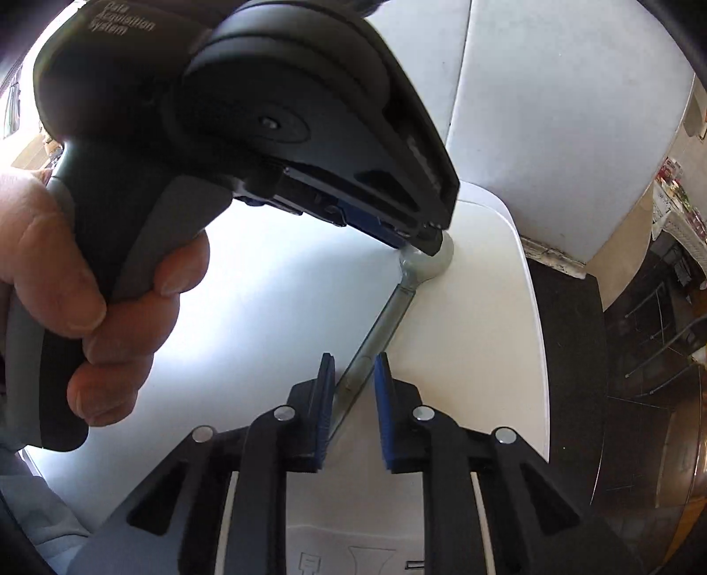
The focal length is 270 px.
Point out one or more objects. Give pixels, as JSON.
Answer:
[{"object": "moulded socket panel", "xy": [344, 562]}]

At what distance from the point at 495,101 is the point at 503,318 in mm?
165

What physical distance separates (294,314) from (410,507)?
118 millimetres

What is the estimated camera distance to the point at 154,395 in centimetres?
11.8

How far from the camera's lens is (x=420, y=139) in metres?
0.061

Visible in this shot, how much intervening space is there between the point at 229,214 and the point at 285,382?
0.480 ft

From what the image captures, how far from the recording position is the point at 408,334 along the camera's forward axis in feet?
0.466

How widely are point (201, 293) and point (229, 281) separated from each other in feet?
0.070

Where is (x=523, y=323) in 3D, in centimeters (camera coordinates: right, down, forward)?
(10.3, 1.8, 14.4)

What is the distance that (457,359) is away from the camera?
0.134 meters

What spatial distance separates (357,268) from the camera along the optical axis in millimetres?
166

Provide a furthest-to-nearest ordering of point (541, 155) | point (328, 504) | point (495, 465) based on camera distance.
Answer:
point (541, 155)
point (328, 504)
point (495, 465)

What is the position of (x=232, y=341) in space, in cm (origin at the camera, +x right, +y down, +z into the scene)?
(-7.0, 2.6, 13.9)

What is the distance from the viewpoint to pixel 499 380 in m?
0.126

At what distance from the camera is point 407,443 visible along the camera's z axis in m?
0.067

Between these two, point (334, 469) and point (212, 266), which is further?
point (212, 266)

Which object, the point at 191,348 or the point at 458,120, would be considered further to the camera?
the point at 458,120

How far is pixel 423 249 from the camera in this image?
0.462 feet
